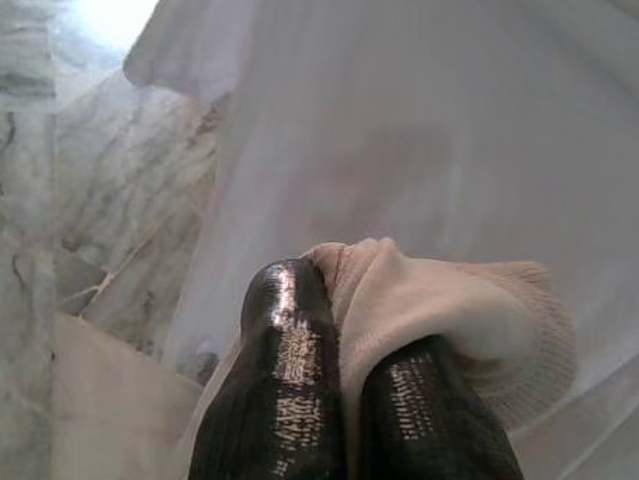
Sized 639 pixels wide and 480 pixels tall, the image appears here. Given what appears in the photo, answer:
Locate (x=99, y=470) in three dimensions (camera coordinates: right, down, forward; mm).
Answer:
(-276, 291, 687)

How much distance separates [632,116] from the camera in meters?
0.217

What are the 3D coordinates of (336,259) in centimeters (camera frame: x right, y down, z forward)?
(0.3, 0.3, 8.7)

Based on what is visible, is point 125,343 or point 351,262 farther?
point 125,343

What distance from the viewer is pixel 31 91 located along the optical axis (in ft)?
3.423

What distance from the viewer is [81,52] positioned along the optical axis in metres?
1.160

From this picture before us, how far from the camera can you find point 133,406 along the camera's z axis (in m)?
0.750

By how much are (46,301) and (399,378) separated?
33.22 inches

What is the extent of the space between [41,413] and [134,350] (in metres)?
0.148

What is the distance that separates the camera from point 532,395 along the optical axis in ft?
0.277

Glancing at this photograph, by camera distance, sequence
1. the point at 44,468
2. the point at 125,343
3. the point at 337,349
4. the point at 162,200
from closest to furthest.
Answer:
the point at 337,349 < the point at 44,468 < the point at 125,343 < the point at 162,200

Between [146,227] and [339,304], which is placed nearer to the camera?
[339,304]

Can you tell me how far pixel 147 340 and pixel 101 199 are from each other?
27.7cm

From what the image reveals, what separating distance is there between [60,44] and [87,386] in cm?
76.2

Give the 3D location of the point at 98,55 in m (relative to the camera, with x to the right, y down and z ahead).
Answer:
(-0.461, -0.385, 1.171)

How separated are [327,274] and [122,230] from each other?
0.893 m

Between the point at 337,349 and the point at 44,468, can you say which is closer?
the point at 337,349

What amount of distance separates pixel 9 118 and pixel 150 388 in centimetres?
57.1

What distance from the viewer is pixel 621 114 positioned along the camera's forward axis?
219mm

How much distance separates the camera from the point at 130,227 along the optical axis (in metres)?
0.926

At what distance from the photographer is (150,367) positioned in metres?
0.791

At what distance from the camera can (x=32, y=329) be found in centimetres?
76.8

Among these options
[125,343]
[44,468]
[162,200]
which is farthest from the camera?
[162,200]
